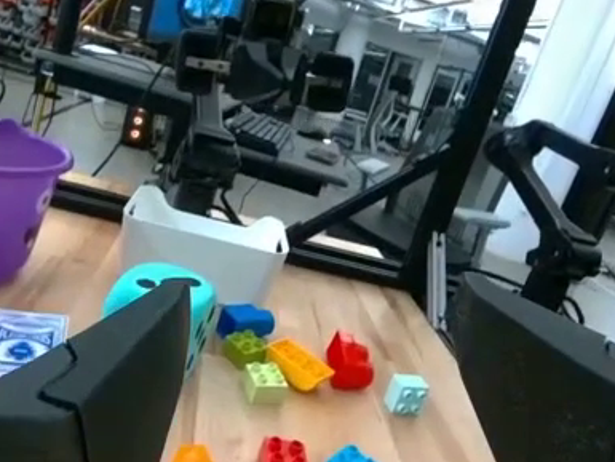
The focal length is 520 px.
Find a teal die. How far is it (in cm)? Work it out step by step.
Position in the image: (406, 387)
Edge pixels: (399, 415), (413, 374)
Size in pixels = √((413 - 399)² + (415 - 374)²) = 43 px
True size ≈ 4.2 cm
Distance from the camera = focal length × true size / size in pixels = 520 × 4.2 / 43 = 50.8 cm
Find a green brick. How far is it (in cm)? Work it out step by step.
Position in the image: (264, 382)
Edge pixels: (243, 382), (286, 382)
Size in pixels = 286 - 243 = 43 px
True size ≈ 3.9 cm
Distance from the camera = focal length × true size / size in pixels = 520 × 3.9 / 43 = 47.2 cm
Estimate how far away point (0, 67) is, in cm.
477.1
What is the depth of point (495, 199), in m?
2.216
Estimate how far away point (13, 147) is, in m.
0.567
